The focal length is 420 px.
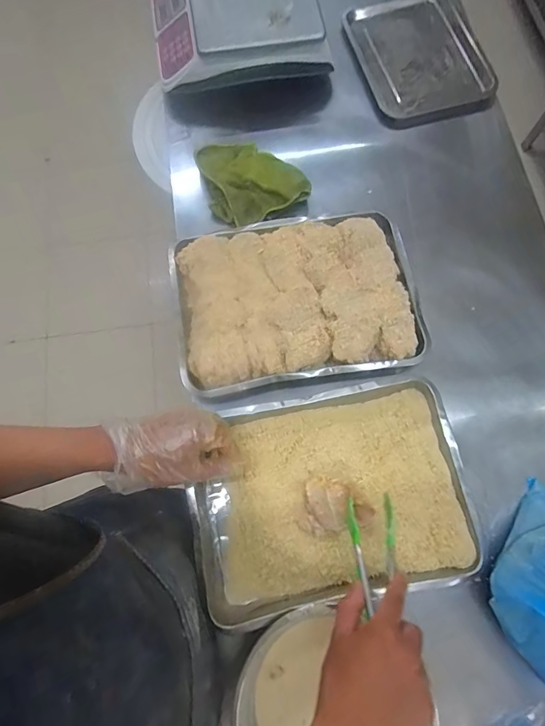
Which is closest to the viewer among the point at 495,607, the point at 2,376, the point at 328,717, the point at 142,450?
the point at 328,717

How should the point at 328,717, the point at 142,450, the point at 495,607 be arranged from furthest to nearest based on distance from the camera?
1. the point at 495,607
2. the point at 142,450
3. the point at 328,717

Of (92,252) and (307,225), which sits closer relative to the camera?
(307,225)

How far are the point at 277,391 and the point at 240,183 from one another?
0.378 m

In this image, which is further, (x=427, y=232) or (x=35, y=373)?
(x=35, y=373)

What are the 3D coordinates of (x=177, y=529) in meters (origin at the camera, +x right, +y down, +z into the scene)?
(-0.125, 0.219, 0.546)

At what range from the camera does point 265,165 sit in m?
0.739

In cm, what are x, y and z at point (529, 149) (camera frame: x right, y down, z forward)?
(113.7, -94.7, 183.7)

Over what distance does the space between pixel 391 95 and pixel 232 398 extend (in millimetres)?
705

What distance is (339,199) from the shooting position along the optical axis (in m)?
0.759

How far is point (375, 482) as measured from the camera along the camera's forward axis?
60.5 centimetres

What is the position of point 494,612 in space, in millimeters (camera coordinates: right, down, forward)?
(292, 327, 544)

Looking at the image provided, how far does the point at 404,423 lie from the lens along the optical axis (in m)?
0.629

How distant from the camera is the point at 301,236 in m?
0.682

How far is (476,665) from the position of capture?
56.6cm

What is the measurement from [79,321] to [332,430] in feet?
4.312

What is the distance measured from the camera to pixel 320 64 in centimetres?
80.0

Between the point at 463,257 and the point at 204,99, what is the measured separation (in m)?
0.577

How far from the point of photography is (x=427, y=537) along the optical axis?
575mm

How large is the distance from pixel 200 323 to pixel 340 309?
21.4 cm

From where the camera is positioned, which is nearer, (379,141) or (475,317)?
(475,317)

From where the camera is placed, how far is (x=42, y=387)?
159.4 cm

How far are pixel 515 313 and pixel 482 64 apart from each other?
21.45 inches
